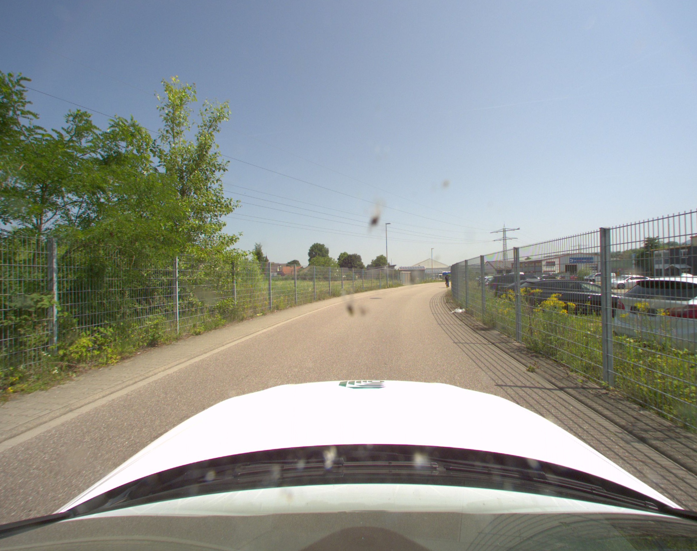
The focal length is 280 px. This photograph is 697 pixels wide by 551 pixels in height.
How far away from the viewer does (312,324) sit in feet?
29.4

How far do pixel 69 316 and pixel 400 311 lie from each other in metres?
9.73

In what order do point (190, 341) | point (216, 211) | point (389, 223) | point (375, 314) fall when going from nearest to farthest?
point (190, 341), point (216, 211), point (375, 314), point (389, 223)

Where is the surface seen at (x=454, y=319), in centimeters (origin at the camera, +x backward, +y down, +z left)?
(-944, 149, -364)

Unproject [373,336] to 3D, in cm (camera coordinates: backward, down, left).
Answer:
(-701, 152, -65)

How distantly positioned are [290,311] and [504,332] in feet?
26.9

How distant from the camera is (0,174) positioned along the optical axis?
351 centimetres

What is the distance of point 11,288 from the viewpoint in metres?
4.12

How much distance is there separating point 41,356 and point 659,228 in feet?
26.9

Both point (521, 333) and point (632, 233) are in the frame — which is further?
point (521, 333)

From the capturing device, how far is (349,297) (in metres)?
19.4

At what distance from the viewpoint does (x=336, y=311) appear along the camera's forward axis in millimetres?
12158

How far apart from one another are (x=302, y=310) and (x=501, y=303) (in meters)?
7.88

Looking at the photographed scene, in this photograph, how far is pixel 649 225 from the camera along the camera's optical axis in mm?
2922

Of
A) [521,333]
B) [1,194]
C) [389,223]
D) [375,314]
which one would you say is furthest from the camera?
[389,223]

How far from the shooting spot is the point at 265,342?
6491mm

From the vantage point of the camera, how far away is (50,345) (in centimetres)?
447

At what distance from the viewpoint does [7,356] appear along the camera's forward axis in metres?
3.99

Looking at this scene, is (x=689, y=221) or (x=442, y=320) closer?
(x=689, y=221)

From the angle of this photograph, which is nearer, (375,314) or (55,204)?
(55,204)

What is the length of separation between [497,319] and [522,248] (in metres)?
2.43

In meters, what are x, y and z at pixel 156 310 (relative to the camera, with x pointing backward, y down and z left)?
(-7.00, 0.83, 4.67)

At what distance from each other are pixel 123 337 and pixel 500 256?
828cm
